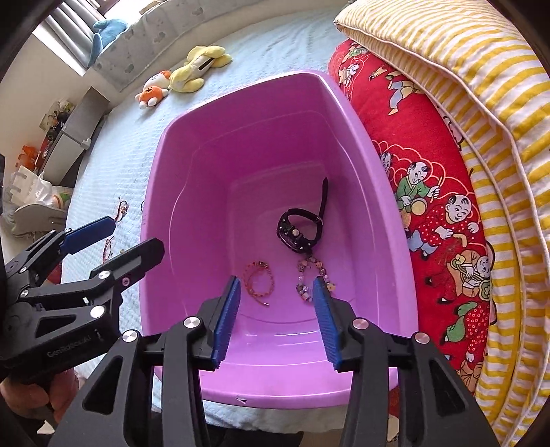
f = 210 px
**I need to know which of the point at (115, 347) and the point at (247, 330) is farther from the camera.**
point at (247, 330)

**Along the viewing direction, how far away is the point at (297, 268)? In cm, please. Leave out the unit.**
33.7

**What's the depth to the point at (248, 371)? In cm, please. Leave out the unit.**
18.6

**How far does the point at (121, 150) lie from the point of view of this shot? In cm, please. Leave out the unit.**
63.3

